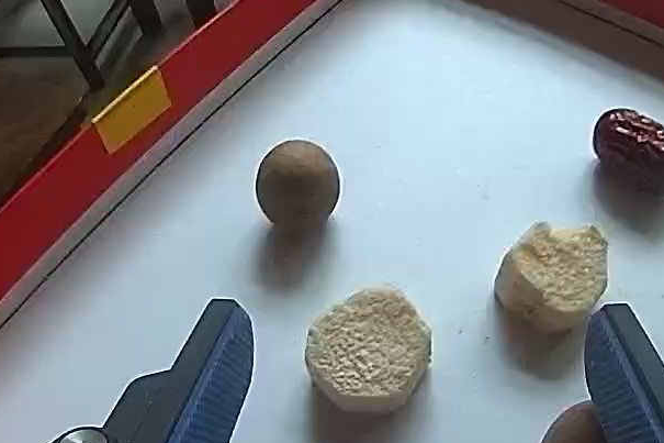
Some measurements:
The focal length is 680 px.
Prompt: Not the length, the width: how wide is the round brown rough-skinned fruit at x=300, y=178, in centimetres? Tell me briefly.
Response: Around 2.1 centimeters across.

